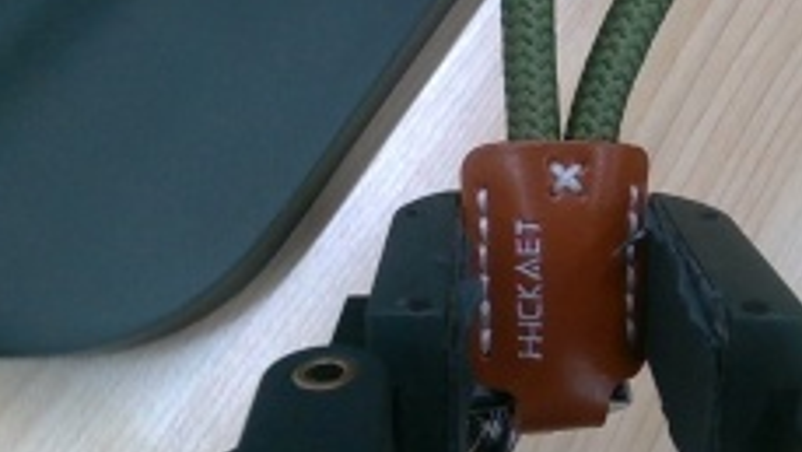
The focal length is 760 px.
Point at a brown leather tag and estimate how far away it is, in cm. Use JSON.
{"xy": [551, 190], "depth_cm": 9.5}
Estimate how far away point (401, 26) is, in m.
0.25
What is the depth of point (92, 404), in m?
0.22
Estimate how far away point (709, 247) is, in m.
0.09
